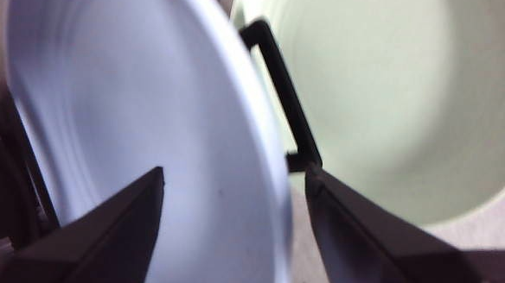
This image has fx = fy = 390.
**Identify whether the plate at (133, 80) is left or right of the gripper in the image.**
left

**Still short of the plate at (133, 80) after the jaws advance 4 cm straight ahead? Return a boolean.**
True

